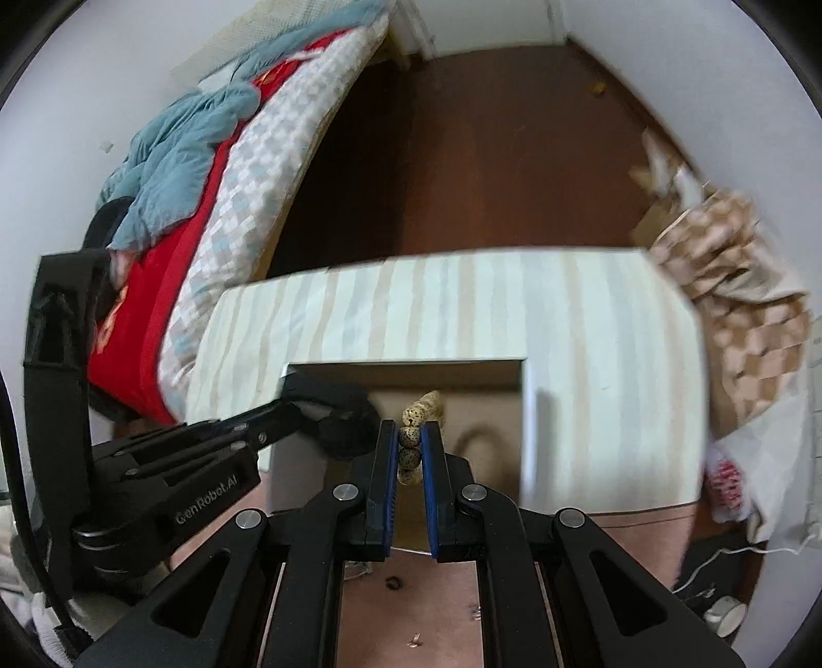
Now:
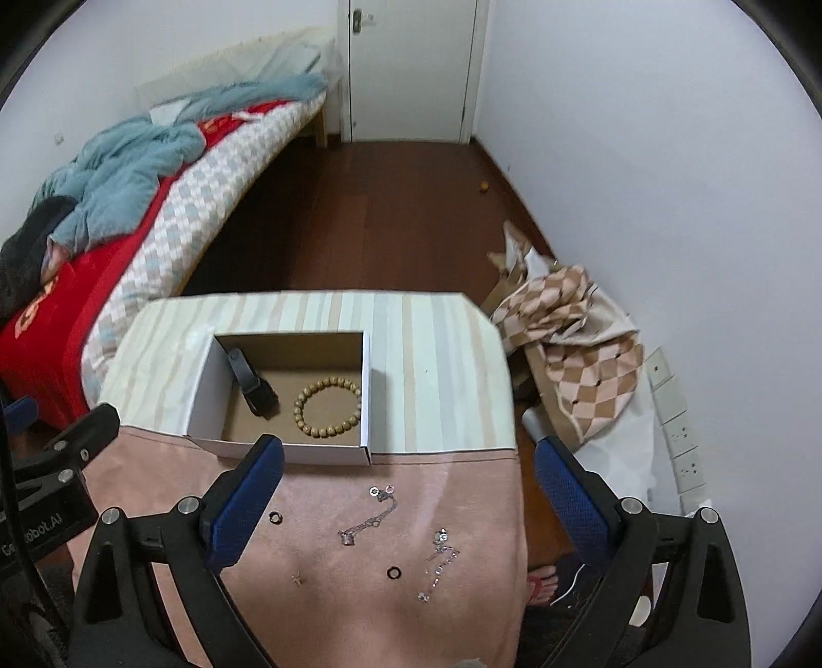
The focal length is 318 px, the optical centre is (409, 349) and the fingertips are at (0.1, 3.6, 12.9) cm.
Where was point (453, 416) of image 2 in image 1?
[637, 452]
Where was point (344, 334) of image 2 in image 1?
[490, 359]
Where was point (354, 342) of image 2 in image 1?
[505, 365]
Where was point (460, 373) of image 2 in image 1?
[649, 383]
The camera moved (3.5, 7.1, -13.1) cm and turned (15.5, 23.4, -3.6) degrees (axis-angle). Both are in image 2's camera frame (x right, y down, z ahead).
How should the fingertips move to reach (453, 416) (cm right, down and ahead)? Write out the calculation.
Match in image 1: (637, 452)
Lens distortion: too large to triangulate
Depth by eye ~ 33.6 cm
Right of the camera ~ 4.8 cm
Down from the camera ~ 7.2 cm
Offset = (right, down, depth) - fingertips = (4.8, 7.2, 33.6) - (0.1, 3.6, 12.9) = (4.7, 3.6, 20.7) cm
Would the fingertips close on that exact spot? no
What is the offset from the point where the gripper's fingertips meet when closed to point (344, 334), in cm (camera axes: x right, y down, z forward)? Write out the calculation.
Match in image 1: (490, 359)
Lens distortion: small
With the camera's turn undone = (490, 359) rotated by (-15.5, -23.4, 3.6) degrees = (354, 449)
Parallax in y = 449 - 334 = 115 px
Pixels from centre = 449 - 349 = 100 px
Depth = (focal length * move down - pixels from centre * move ahead) / parallax = (318 * 7.1 - 100 * (-13.1)) / 115 = (2257.8 - (-1310)) / 115 = 3567.8 / 115 = 31.0 cm
Right of the camera = (x - centre x) * depth / focal length = (344 - 409) * 31.0 / 318 = -6.3 cm
Down from the camera = (y - centre y) * depth / focal length = (334 - 349) * 31.0 / 318 = -1.5 cm
Offset = (right, down, depth) - fingertips = (-6.3, -1.5, 31.0) - (0.1, 3.6, 12.9) = (-6.4, -5.1, 18.1) cm
Would the fingertips close on that exact spot? no
